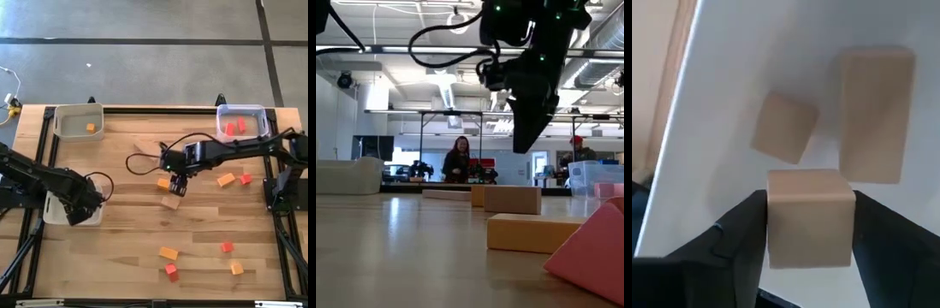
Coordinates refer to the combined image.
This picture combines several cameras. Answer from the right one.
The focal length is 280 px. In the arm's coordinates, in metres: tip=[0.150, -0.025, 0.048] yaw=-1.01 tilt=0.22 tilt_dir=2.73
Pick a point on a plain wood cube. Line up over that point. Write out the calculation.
Plain wood cube: pixel (808, 216)
Going straight down, the gripper lands at: (811, 205)
Offset right in the picture: about 0.001 m
Offset up in the picture: about 0.007 m, after correcting for the viewing angle (in raw pixels, the point is below the landing spot)
Picture right, in the arm's axes = (cos(yaw), sin(yaw)) = (cos(-1.01), sin(-1.01)) = (0.532, -0.847)
Picture up, in the arm's axes = (-sin(yaw), cos(yaw)) = (0.847, 0.532)
Move = offset right * picture right + offset up * picture up = 0.001 * (0.532, -0.847) + 0.007 * (0.847, 0.532) = (0.006, 0.003) m
Target = tip + move = (0.150, -0.025) + (0.006, 0.003) = (0.156, -0.022) m
Length of the move = sqrt(0.006^2 + 0.003^2) = 0.007 m
Already lined up (within 0.02 m)? 0.007 < 0.02, so yes
